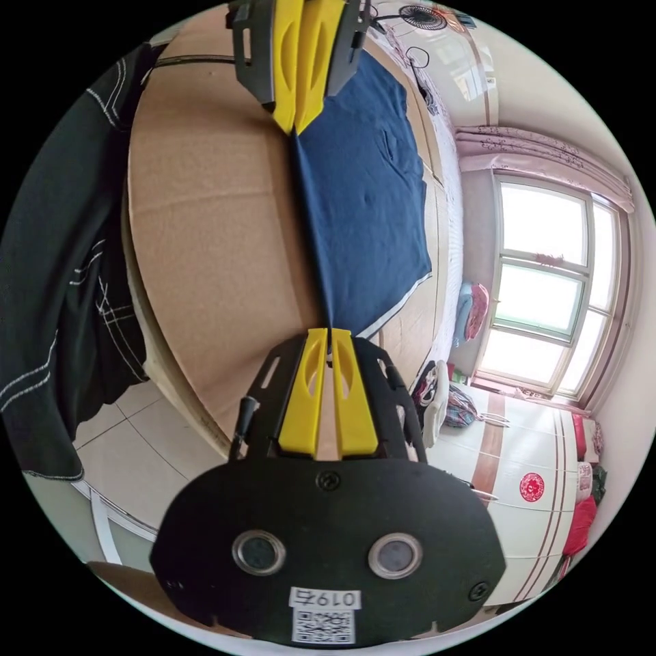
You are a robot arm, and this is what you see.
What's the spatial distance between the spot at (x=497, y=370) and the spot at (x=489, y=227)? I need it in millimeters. roughly 3617 mm
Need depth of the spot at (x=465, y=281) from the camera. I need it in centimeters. roughly 353.6 cm
